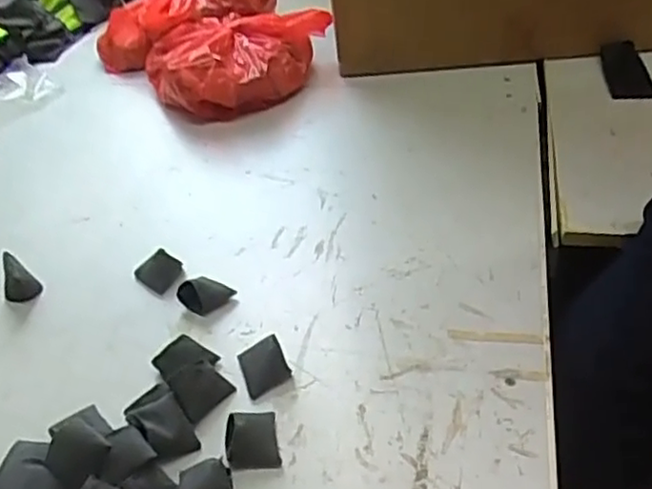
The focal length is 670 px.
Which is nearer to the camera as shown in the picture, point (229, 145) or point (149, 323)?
point (149, 323)

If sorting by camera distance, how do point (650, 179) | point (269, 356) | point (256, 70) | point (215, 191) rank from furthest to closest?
point (256, 70), point (215, 191), point (650, 179), point (269, 356)

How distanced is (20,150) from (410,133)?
0.481 meters

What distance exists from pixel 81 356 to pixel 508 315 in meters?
0.362

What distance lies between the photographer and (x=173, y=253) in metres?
0.652

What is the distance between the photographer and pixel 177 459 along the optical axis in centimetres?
47.8

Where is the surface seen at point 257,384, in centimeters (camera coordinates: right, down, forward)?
(-5.2, 10.9, 51.9)

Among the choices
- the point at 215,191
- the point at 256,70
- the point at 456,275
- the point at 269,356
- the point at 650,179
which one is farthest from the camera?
the point at 256,70

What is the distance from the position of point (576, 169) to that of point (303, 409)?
38.5cm

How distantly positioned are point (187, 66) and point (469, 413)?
0.570 m

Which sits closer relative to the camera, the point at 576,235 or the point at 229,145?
the point at 576,235

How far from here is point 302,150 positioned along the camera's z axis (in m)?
0.779

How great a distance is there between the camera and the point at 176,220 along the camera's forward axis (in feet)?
2.350

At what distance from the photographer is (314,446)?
47.5cm

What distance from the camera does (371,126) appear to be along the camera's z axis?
813 mm

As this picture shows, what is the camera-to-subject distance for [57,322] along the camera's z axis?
2.024 feet

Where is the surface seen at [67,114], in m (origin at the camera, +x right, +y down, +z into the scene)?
(-0.344, -0.172, 0.931)

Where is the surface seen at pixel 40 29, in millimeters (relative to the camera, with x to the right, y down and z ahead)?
(-432, -327, 1070)

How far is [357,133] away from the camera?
0.801m

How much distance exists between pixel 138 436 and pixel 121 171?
15.55 inches

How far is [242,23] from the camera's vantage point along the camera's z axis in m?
0.901

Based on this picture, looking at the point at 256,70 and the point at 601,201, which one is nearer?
the point at 601,201

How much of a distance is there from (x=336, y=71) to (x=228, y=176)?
0.253m
